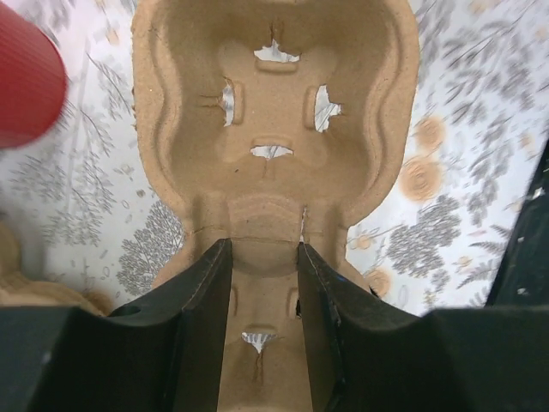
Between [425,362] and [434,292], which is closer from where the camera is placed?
[425,362]

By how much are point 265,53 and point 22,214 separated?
9.65 inches

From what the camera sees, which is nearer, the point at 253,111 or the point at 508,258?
the point at 253,111

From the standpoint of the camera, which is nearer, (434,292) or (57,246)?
(57,246)

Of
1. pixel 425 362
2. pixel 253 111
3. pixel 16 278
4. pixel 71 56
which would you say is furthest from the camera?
pixel 71 56

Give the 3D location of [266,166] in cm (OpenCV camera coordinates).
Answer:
(-0.1, -2.0, 15.7)

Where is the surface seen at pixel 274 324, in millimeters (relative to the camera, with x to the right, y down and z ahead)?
(4, 61, 177)

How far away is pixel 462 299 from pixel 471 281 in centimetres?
1.9

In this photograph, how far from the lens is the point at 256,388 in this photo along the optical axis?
0.17 meters

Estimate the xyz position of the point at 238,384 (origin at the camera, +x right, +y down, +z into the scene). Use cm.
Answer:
(-1.5, 8.9, 17.0)

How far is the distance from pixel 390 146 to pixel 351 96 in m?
0.03

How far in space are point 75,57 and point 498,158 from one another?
38.3 cm

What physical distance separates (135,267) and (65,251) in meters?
0.06

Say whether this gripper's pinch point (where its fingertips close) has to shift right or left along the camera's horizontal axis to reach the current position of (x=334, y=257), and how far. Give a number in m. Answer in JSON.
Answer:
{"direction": "right", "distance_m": 0.030}

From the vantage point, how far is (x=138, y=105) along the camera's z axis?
130 millimetres

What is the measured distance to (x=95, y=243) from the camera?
28.2 centimetres

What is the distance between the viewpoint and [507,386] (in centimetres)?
2.9

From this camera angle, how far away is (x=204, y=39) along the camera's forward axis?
5.39 inches

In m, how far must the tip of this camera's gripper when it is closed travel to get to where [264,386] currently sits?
0.08

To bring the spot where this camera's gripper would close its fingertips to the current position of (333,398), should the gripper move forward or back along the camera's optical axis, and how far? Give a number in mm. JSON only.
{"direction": "back", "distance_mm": 76}

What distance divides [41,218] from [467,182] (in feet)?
1.24

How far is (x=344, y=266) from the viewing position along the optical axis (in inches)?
5.75

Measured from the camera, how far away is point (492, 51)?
304 mm

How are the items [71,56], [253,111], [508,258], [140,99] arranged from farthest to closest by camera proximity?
[508,258], [71,56], [253,111], [140,99]

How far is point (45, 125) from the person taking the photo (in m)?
0.26

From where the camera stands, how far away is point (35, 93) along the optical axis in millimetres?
233

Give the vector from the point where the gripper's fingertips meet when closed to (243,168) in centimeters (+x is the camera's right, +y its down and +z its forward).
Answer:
(-1.0, -3.7, 0.7)
